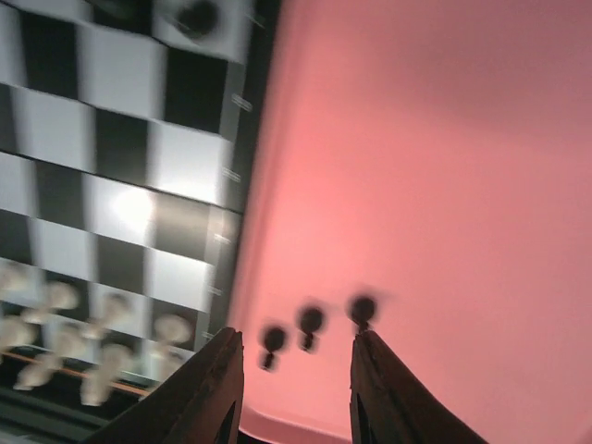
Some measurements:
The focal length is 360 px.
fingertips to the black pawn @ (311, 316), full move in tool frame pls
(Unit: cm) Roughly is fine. 1 cm right, 6 cm down, 9 cm forward
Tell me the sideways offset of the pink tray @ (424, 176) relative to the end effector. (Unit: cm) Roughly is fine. 5 cm right
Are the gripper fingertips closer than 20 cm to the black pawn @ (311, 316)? yes
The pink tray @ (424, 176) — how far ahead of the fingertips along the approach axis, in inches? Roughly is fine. 3 in
